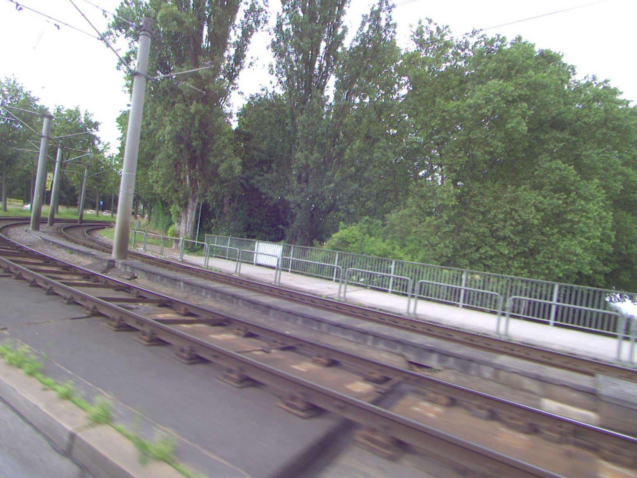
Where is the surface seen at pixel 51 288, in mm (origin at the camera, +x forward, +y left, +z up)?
(6351, 4390, -788)

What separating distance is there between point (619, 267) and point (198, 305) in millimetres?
52656

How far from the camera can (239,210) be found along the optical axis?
27.4m

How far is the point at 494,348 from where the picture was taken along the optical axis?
609cm

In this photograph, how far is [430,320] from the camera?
9857 mm

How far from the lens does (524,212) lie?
83.2 feet

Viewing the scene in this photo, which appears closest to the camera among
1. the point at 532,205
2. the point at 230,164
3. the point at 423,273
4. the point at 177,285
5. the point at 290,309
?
the point at 290,309

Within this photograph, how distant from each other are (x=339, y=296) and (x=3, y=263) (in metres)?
8.13

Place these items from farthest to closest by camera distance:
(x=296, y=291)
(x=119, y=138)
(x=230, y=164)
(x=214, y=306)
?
(x=119, y=138) > (x=230, y=164) > (x=296, y=291) > (x=214, y=306)

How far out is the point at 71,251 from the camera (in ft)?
44.7

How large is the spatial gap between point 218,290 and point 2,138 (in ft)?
144

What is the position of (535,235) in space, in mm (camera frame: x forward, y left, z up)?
(27673, -15087, 243)

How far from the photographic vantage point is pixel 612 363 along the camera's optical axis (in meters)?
7.64

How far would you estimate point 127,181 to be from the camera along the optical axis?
1137 cm

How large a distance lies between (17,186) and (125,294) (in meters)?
90.4

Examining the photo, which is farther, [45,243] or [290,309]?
[45,243]

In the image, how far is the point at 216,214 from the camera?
38459 millimetres

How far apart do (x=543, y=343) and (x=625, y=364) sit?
1.41 metres

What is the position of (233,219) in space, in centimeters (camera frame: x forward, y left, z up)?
(3007, 650, 142)

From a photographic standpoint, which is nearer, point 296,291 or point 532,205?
point 296,291

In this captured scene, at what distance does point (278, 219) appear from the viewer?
93.3ft

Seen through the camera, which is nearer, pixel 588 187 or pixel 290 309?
pixel 290 309

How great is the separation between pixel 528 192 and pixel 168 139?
24.0m
